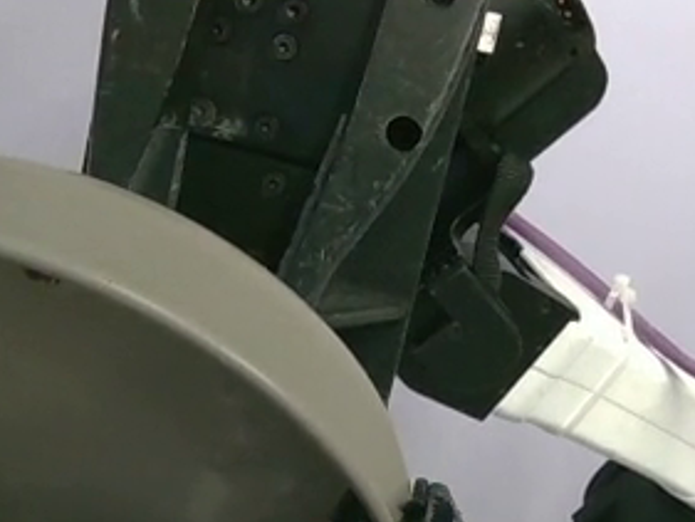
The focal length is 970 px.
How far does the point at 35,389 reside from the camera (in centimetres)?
15.2

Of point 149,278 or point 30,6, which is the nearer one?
point 149,278

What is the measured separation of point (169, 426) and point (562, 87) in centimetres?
21.2

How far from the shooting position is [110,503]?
0.535ft

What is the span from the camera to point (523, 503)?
845mm

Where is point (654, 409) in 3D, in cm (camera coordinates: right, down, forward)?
(13.5, 6.5, 41.4)

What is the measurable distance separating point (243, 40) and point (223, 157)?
2.6cm

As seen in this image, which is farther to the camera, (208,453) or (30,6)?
(30,6)

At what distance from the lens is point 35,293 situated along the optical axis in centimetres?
14.1

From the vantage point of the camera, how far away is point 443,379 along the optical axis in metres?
0.34

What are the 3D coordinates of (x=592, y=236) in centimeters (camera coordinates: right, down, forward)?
(20.4, -2.0, 80.1)

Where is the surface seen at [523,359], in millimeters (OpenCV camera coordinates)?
(66, 37, 357)

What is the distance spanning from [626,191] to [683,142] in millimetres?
59

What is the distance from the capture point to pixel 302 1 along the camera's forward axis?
0.22 meters

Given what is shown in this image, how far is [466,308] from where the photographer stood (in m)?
0.32

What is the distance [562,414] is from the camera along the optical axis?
391mm

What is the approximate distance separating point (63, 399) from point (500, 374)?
216 millimetres

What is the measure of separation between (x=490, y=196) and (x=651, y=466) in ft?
0.60

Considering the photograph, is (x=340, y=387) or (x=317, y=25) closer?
(x=340, y=387)

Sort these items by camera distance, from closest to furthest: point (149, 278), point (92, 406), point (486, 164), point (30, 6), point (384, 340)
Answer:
point (149, 278)
point (92, 406)
point (384, 340)
point (486, 164)
point (30, 6)

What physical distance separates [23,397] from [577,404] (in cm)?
28.1

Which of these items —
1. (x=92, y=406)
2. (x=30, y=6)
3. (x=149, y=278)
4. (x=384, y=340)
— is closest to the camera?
(x=149, y=278)

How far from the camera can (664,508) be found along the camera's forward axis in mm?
490
